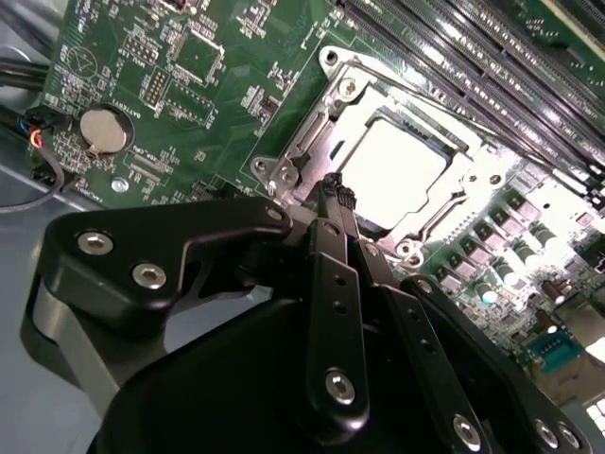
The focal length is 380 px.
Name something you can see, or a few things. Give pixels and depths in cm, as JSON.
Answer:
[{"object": "green board", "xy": [189, 105], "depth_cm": 16.2}]

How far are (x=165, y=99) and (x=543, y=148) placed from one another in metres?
0.17

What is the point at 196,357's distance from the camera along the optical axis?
6.6cm

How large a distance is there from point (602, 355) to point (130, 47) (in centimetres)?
26.4

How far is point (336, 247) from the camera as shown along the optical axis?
11.2 centimetres

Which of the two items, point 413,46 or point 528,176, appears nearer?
point 413,46

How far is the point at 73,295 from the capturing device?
0.224ft

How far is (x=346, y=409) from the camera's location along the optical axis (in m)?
0.06

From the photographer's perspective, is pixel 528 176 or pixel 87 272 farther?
pixel 528 176

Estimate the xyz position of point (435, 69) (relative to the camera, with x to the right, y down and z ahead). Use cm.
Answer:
(5.3, -6.2, 14.7)

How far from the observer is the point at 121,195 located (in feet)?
0.60

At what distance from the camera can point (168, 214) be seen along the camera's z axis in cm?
8.9

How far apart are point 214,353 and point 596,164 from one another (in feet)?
0.60

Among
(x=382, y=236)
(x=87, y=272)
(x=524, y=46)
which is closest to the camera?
(x=87, y=272)

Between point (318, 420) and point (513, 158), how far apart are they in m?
0.16

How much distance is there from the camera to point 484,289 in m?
0.20

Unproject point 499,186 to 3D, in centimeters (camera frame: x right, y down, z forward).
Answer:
(9.3, -1.8, 17.4)

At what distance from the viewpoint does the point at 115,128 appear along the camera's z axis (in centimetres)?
16.1
